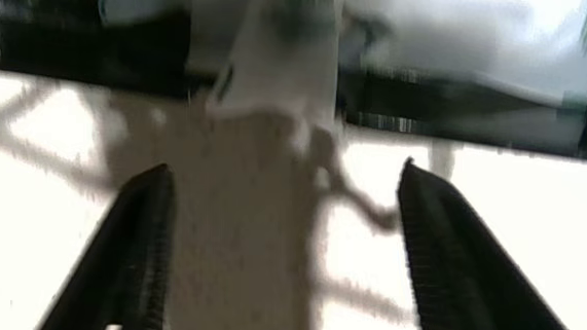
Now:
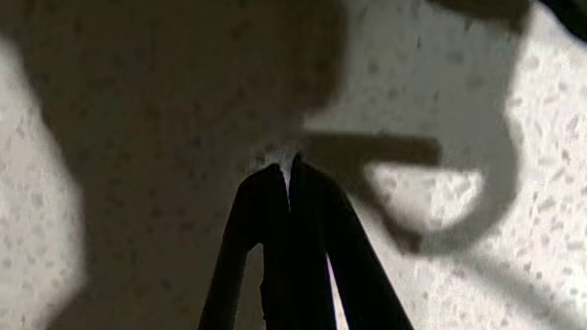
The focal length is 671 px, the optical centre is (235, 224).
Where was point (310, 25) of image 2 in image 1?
[252, 143]
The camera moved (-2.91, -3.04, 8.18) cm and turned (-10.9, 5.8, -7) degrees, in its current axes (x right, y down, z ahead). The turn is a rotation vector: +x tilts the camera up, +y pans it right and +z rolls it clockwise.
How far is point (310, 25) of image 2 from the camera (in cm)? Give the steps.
Same point in image 1: (252, 143)
Lens distortion: small
Corrected for the turn = (252, 143) rotated by (10.9, -5.8, 7) degrees = (201, 7)
Parallax in x = 201 - 310 = -109 px
Pixels from centre = 201 - 235 = -34 px
Depth = (focal length * move right - pixels from centre * move ahead) / parallax = (671 * (-2.91) - (-34) * 8.18) / (-109) = (-1952.61 - (-278.12)) / (-109) = -1674.49 / (-109) = 15.4 cm
